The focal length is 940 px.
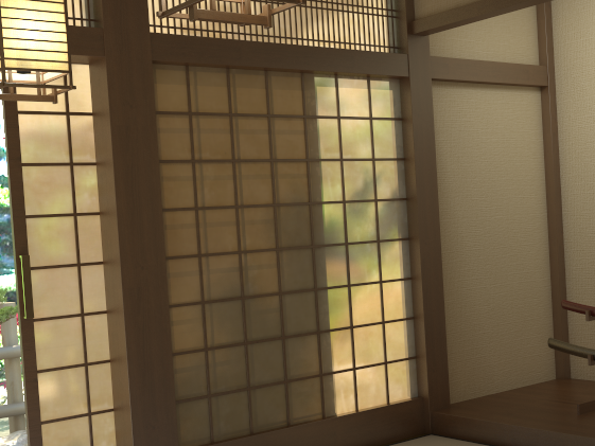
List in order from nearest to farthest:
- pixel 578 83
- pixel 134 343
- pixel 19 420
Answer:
pixel 134 343 → pixel 578 83 → pixel 19 420

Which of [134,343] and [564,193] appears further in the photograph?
[564,193]

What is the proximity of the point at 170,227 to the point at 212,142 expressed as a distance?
53 cm

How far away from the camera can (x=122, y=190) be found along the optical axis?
182 inches

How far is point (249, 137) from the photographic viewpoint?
5206mm

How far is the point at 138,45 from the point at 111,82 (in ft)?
0.81

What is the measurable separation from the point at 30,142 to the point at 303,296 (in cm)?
176

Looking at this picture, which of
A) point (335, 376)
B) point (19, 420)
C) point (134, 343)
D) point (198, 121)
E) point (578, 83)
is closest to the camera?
point (134, 343)

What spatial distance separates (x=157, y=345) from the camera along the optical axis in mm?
4697

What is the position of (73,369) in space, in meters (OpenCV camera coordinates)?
(-1.11, 0.72, 4.63)

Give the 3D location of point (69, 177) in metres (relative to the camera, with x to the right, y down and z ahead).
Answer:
(-1.13, -0.22, 4.67)

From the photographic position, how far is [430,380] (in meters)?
5.84

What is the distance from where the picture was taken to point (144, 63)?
15.5 ft

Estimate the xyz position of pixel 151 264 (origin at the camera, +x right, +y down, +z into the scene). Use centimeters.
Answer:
(-73, 21, 470)

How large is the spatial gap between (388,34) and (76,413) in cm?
295

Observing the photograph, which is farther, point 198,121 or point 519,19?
point 519,19

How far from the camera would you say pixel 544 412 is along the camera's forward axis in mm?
5605

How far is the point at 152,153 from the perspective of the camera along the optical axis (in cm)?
473

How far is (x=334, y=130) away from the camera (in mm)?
5574

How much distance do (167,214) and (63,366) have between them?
93 centimetres

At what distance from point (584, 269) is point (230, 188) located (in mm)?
2834

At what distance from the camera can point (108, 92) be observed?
4.60m

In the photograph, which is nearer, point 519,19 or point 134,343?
point 134,343
